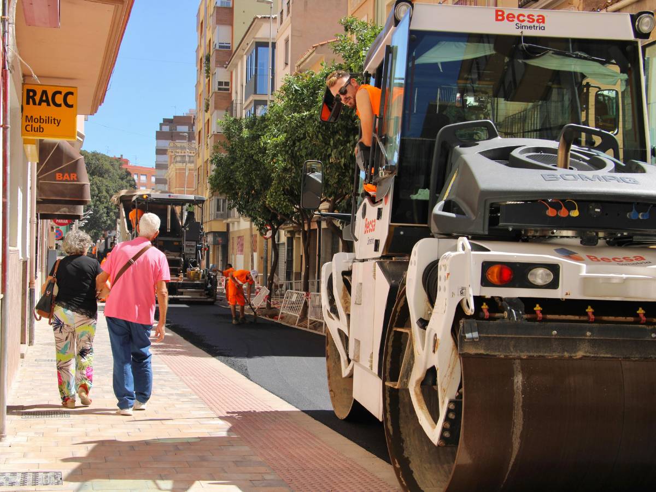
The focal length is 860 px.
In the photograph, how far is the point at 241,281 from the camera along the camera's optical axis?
827 inches

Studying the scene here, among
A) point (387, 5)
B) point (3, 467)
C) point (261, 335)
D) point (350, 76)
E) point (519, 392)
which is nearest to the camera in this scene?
point (519, 392)

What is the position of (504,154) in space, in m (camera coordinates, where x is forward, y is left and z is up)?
(5.10, -1.05, 0.55)

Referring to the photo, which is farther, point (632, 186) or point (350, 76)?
point (350, 76)

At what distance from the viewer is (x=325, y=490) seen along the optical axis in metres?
5.39

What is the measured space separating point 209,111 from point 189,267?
121 feet

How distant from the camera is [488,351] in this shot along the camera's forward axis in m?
4.08

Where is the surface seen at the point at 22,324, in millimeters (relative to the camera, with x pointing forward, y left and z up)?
(12227, 4361, -1121)

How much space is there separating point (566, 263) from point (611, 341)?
44cm

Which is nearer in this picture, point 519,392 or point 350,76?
point 519,392

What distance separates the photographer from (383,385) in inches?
209

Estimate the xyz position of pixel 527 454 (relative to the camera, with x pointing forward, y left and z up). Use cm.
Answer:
(413, -96, -101)

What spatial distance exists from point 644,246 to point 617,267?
22.2 inches

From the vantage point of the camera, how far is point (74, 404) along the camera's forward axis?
7898 mm

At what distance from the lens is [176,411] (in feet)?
26.1

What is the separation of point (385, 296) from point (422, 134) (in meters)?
1.15

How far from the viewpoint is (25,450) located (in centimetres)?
606

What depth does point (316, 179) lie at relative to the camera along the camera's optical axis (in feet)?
23.2

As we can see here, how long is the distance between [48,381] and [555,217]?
22.5ft

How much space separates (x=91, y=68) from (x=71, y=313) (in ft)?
15.9

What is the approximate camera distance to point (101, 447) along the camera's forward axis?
20.5 feet

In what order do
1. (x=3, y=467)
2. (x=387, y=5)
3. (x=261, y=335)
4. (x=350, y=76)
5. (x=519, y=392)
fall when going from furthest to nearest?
(x=387, y=5) > (x=261, y=335) > (x=350, y=76) > (x=3, y=467) > (x=519, y=392)

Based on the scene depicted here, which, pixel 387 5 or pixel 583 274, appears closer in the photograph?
pixel 583 274
